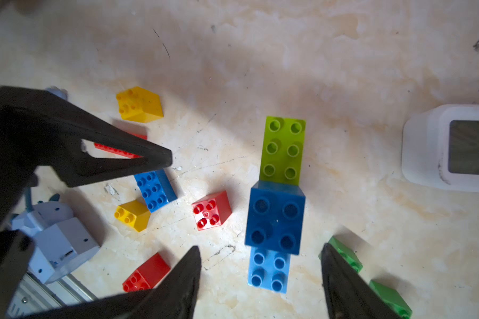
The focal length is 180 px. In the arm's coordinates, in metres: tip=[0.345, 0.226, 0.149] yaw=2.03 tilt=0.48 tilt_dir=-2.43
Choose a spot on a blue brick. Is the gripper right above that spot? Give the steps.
Blue brick: at (277, 201)
Going straight down, the gripper lands at: (259, 252)
Gap right in the image ≈ 0.009 m
Gap up in the image ≈ 0.027 m
Image right, in the arm's axes = (cos(yaw), sin(yaw)) = (cos(2.03), sin(2.03)) = (-0.443, 0.896)
Image up, in the arm's axes = (-sin(yaw), cos(yaw)) = (-0.896, -0.443)
Move = gap right * image right + gap up * image up = 0.009 * (-0.443, 0.896) + 0.027 * (-0.896, -0.443) = (-0.028, -0.004) m
Goal = tip + move = (0.345, 0.226) + (-0.028, -0.004) = (0.317, 0.222) m
Length of the move = sqrt((-0.028)^2 + (-0.004)^2) = 0.028 m
Lined up (within 0.02 m)? 0.028 >= 0.02, so no
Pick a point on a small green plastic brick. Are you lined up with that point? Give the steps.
Small green plastic brick: at (284, 131)
Going straight down, the gripper lands at: (259, 252)
Gap right in the image ≈ 0.014 m
Gap up in the image ≈ 0.069 m
Image right, in the arm's axes = (cos(yaw), sin(yaw)) = (cos(2.03), sin(2.03)) = (-0.443, 0.896)
Image up, in the arm's axes = (-sin(yaw), cos(yaw)) = (-0.896, -0.443)
Move = gap right * image right + gap up * image up = 0.014 * (-0.443, 0.896) + 0.069 * (-0.896, -0.443) = (-0.068, -0.018) m
Goal = tip + move = (0.345, 0.226) + (-0.068, -0.018) = (0.277, 0.208) m
Length of the move = sqrt((-0.068)^2 + (-0.018)^2) = 0.070 m
Lined up (within 0.02 m)? 0.070 >= 0.02, so no
